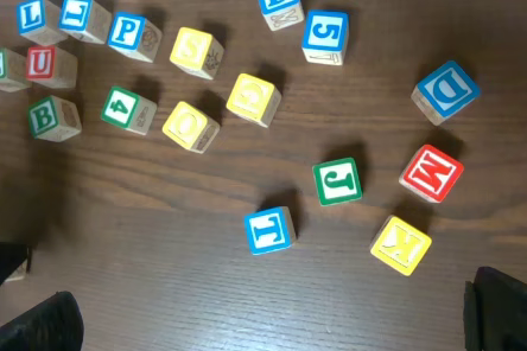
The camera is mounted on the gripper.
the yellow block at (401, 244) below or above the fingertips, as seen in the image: above
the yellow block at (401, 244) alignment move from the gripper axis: right by 94 mm, down by 82 mm
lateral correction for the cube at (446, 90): right
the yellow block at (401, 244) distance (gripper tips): 191 mm
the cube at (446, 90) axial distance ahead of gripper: 189 mm
